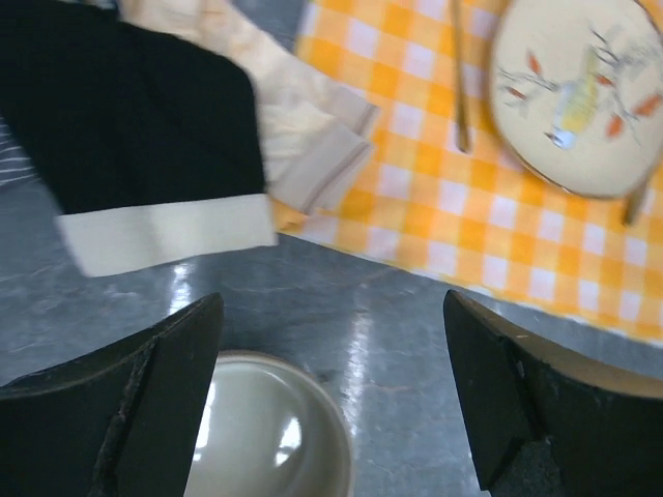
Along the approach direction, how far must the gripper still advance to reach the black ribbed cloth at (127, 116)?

About 11.3 centimetres.

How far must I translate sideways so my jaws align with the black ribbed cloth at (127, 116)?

Left: 11.1 centimetres.

